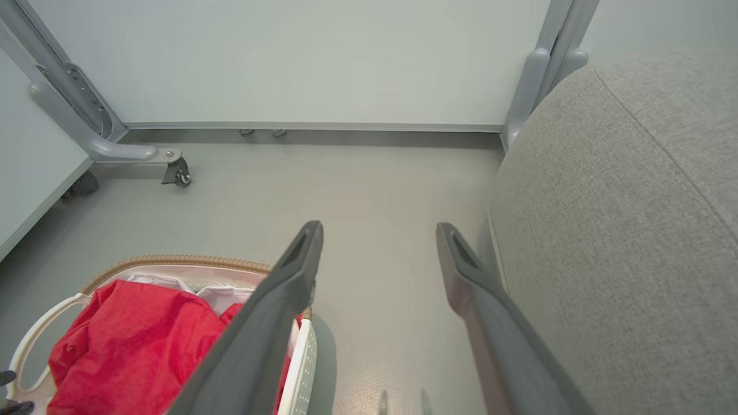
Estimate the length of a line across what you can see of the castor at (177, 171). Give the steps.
Physical span ≈ 6.2 cm
Opposite edges: (175, 184), (180, 157)
Span in pixels = sqrt((180 - 175)^2 + (184 - 157)^2) = 27 px
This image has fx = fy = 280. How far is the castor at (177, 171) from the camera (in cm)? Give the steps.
Distance = focal length * physical span / span in pixels = 280 * 6.2 / 27 = 64.3 cm
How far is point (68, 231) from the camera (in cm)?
59.0
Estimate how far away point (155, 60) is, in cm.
56.9
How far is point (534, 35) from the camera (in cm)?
47.6
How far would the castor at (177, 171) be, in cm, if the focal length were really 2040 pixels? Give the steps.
Distance = focal length * physical span / span in pixels = 2040 * 6.2 / 27 = 468.4 cm
